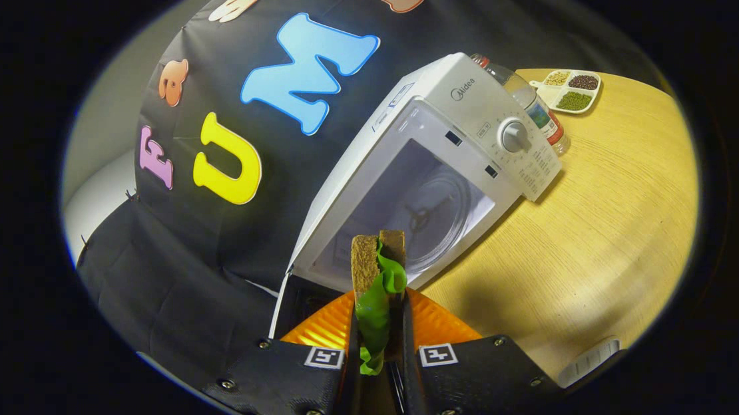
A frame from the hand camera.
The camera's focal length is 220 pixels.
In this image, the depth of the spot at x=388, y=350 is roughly 9.9 centimeters.
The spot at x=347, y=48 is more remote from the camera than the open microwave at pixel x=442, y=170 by 15.2 centimeters.
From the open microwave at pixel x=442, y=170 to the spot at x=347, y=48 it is 45.1 centimeters.
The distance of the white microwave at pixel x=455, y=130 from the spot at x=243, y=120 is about 59.1 centimeters.
